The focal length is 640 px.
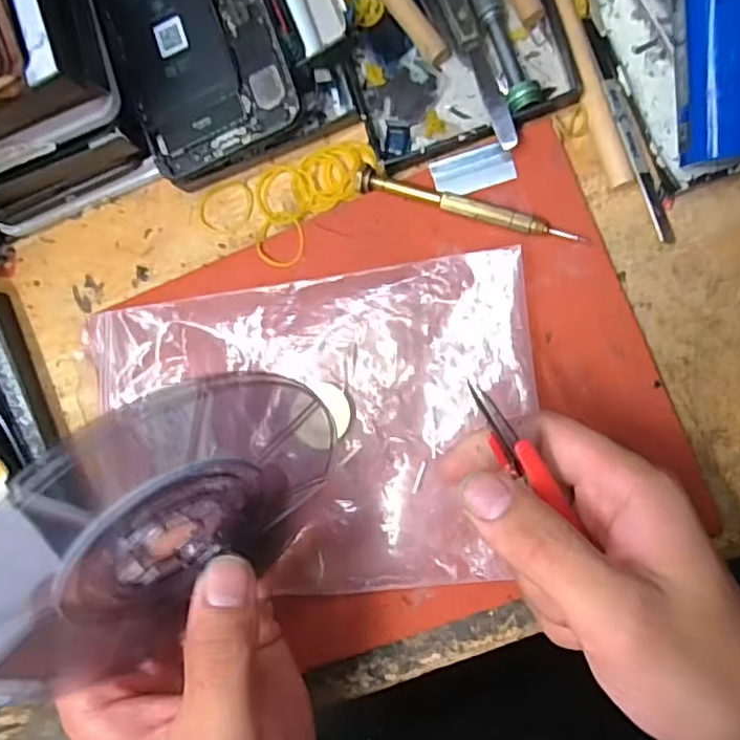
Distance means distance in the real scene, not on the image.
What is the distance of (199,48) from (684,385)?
270 millimetres

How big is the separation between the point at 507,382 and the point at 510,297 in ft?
0.124

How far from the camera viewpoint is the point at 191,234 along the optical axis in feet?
1.094

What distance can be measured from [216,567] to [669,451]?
0.645 ft

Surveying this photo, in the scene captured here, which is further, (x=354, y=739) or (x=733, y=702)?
(x=354, y=739)

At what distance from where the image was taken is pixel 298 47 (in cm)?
29.8

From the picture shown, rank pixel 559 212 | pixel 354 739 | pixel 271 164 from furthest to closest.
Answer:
pixel 354 739
pixel 271 164
pixel 559 212

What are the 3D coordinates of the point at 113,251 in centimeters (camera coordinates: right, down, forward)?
(-13.2, -6.1, 34.1)

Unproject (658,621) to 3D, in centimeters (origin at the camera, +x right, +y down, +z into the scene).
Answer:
(8.4, 7.3, 17.9)

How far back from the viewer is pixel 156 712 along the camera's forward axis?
0.717 ft

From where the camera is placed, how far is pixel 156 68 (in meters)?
0.307

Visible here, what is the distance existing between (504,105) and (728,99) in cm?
9.1

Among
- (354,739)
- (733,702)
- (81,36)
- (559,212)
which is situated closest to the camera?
(733,702)

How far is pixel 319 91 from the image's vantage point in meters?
0.313

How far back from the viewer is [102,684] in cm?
21.8

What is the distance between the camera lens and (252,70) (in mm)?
295

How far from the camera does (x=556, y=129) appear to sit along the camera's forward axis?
299mm

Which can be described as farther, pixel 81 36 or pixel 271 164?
pixel 271 164

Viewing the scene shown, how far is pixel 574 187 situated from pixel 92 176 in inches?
9.05

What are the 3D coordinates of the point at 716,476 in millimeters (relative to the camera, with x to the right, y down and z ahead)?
(156, 48, 278)

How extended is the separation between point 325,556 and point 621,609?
152mm

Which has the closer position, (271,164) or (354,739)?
(271,164)

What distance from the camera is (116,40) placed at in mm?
312
